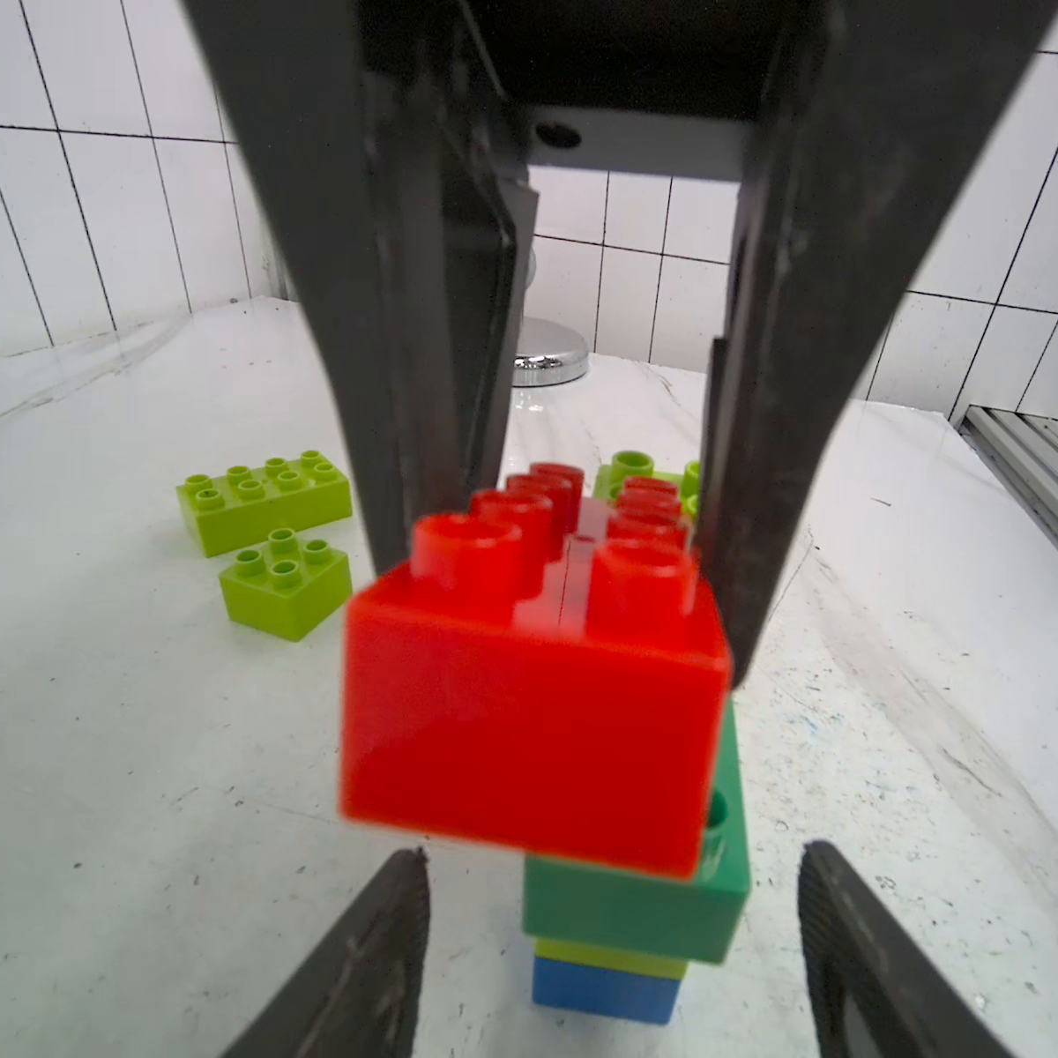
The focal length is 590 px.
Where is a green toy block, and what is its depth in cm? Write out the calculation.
Location: (286, 582)
Edge pixels: (256, 548), (319, 623)
Apparent size = sqrt((319 - 256)^2 + (623 - 548)^2) = 98 px
Physical size ≈ 3.5 cm
Distance = focal length * physical size / apparent size = 590 * 3.5 / 98 = 21.1 cm
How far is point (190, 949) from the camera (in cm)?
12.7
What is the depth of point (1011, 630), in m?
0.27
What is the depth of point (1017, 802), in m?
0.19
